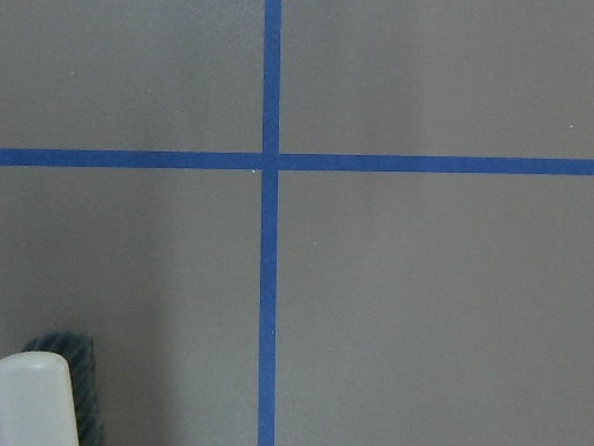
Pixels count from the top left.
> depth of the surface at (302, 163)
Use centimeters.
~33.0 centimeters.
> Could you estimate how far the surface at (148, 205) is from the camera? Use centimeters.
~32.2 centimeters.
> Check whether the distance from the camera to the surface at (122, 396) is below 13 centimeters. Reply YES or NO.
NO.
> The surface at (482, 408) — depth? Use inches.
~13.4 inches.
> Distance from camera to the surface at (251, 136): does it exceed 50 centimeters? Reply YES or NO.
NO.
